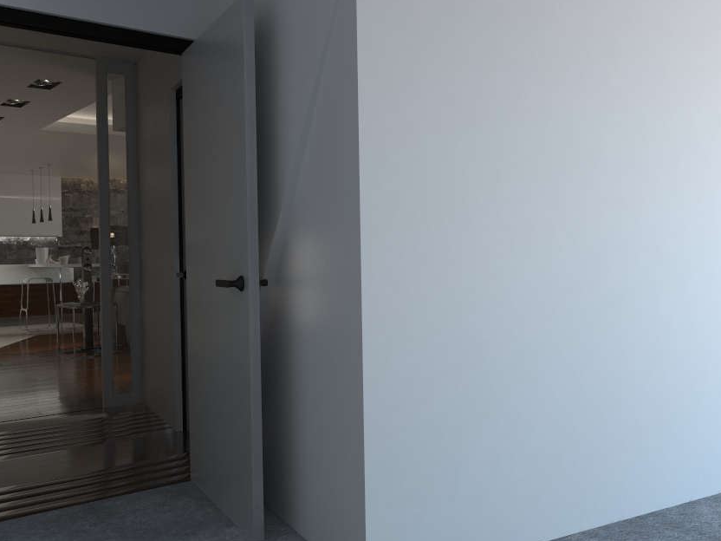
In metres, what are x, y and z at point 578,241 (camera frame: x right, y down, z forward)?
(0.82, -0.11, 2.82)

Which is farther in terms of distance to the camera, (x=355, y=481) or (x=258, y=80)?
(x=258, y=80)

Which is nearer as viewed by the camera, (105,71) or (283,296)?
(283,296)

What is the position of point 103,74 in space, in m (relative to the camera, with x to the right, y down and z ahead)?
(-1.82, -1.40, 5.62)

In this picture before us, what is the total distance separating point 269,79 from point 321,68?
0.42 meters

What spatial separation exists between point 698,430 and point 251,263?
78.2 inches

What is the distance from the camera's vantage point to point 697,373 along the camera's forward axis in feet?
10.3

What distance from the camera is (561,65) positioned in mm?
2780

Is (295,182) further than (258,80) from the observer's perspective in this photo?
No

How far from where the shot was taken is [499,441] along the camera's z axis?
2662 millimetres

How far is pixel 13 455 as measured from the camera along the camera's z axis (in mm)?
4354

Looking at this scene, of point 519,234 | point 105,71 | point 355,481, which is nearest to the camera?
point 355,481

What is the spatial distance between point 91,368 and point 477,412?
5913 millimetres

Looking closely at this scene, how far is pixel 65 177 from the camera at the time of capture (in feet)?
45.1

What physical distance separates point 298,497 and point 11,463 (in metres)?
2.01

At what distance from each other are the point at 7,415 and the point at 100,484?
2112 millimetres

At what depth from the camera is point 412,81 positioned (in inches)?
97.8

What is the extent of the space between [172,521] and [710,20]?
3082 mm

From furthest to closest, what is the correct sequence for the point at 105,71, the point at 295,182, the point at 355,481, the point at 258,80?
the point at 105,71 → the point at 258,80 → the point at 295,182 → the point at 355,481

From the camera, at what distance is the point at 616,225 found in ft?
9.56

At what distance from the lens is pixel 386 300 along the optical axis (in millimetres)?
2452

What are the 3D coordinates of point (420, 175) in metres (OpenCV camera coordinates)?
(0.20, -0.31, 2.50)

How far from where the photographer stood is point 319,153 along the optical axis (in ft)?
8.83
